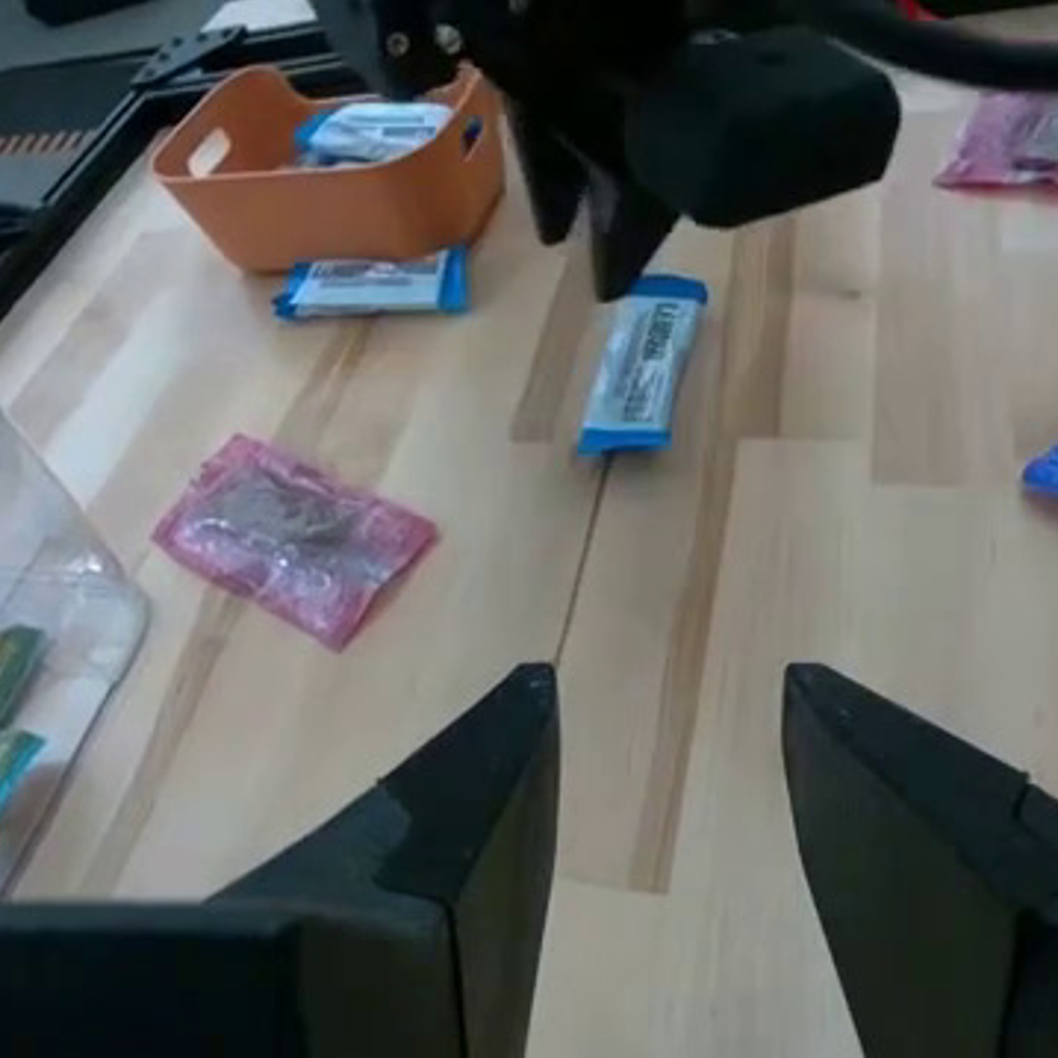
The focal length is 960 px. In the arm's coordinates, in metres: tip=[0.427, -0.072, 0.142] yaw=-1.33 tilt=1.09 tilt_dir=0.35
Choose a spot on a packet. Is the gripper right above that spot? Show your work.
Packet: at (646, 369)
Spot straight below the gripper: (760, 1037)
Error right in the image ~ -0.013 m
Error up in the image ~ 0.214 m
Image right, in the arm's axes = (cos(yaw), sin(yaw)) = (cos(-1.33), sin(-1.33)) = (0.238, -0.971)
Image up, in the arm's axes = (-sin(yaw), cos(yaw)) = (0.971, 0.238)
Move = error right * image right + error up * image up = -0.013 * (0.238, -0.971) + 0.214 * (0.971, 0.238) = (0.205, 0.064) m
Target = tip + move = (0.427, -0.072) + (0.205, 0.064) = (0.632, -0.008) m
Length of the move = sqrt(0.205**2 + 0.064**2) = 0.215 m
Lined up (within 0.02 m)? 0.215 >= 0.02, so no
